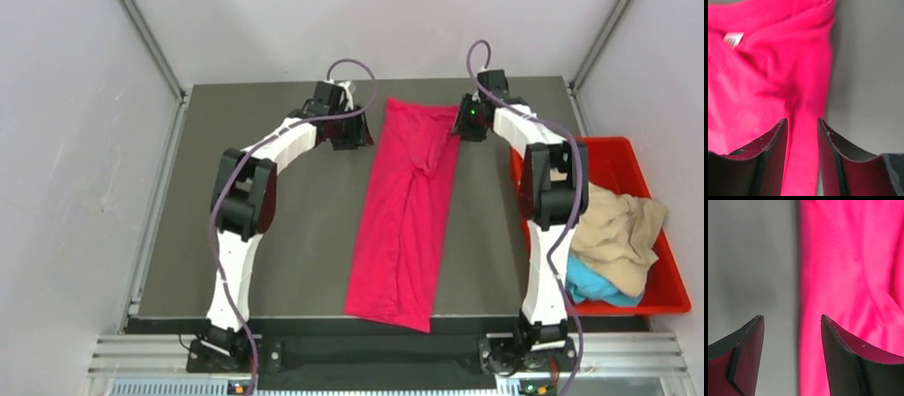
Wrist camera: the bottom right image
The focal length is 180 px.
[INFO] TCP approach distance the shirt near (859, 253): 83mm
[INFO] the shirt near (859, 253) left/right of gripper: right
